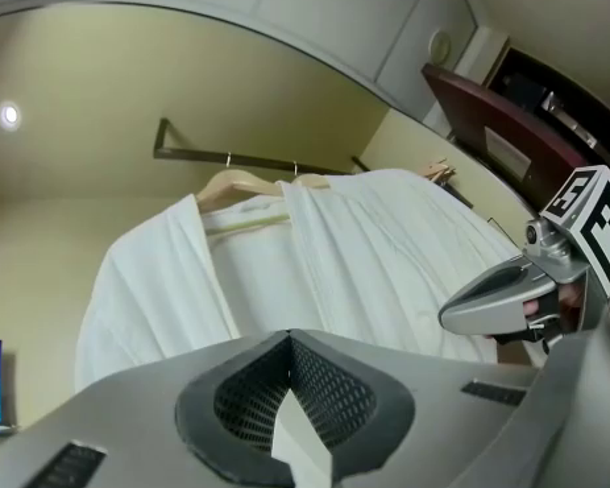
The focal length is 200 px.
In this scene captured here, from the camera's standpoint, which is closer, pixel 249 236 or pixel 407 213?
pixel 249 236

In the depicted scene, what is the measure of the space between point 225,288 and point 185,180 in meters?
0.54

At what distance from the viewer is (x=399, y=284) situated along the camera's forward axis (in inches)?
10.50

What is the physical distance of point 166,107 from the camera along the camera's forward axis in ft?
1.29

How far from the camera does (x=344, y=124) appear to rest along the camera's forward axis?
705mm

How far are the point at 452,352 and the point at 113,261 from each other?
1.497 feet

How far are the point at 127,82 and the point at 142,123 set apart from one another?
4.76 inches

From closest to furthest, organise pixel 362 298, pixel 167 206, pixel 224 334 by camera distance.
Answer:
1. pixel 224 334
2. pixel 362 298
3. pixel 167 206

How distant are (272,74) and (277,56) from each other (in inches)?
2.18

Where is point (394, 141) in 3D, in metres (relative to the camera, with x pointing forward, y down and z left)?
(0.745, -0.423, -0.382)

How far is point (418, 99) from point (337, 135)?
0.65 meters

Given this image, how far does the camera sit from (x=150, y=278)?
20.4 centimetres

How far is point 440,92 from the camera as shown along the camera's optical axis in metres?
0.60

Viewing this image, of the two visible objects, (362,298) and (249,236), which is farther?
(249,236)

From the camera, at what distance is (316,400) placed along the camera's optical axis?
0.08 metres

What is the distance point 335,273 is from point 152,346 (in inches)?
9.00

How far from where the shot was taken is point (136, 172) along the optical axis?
480 millimetres

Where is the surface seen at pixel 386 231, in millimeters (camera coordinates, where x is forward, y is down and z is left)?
(357, -22, -151)

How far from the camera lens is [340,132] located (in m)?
0.73

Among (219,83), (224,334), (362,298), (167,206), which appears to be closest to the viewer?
(224,334)

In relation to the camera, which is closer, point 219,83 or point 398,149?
point 219,83

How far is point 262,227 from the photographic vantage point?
12.94 inches

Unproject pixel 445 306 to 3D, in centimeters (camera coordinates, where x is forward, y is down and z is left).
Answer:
(16.5, 6.0, -13.2)
